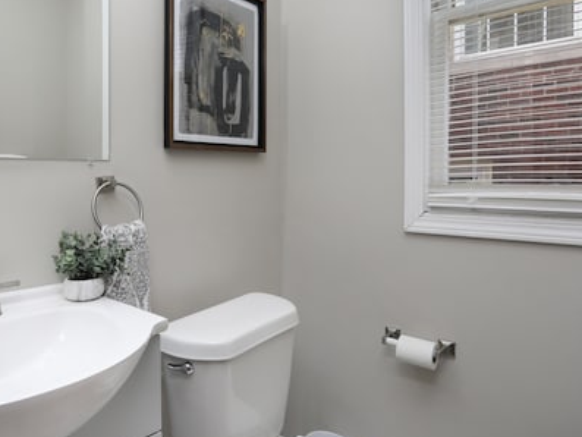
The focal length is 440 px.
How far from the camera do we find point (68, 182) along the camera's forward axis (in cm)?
101

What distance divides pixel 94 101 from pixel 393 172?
0.96 metres

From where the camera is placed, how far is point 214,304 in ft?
4.80

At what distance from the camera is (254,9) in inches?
59.3

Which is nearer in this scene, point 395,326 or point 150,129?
point 150,129

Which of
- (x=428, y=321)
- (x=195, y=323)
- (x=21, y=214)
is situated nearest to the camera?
(x=21, y=214)

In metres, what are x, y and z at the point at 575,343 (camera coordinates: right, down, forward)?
(0.72, 0.32, 1.30)

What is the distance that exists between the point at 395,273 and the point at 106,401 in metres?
1.07

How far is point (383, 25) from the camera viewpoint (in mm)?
1470

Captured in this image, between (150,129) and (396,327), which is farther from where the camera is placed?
(396,327)

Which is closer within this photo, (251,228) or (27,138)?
(27,138)

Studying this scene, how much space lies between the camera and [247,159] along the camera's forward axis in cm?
156

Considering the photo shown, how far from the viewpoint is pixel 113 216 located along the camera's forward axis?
1.13 meters

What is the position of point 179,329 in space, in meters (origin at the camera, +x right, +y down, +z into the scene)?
(-0.30, 0.29, 1.13)

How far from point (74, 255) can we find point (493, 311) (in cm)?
117

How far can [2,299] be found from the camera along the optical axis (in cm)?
88

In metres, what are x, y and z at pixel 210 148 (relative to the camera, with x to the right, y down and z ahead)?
(-0.26, -0.22, 1.36)

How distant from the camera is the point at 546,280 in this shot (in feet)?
4.31

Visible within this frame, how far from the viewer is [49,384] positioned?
567 mm

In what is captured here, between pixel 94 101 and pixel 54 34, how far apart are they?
19 cm

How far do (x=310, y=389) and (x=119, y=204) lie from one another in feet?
3.45

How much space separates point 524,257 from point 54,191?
1.26 metres

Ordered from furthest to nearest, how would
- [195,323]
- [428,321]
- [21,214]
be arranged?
[428,321], [195,323], [21,214]
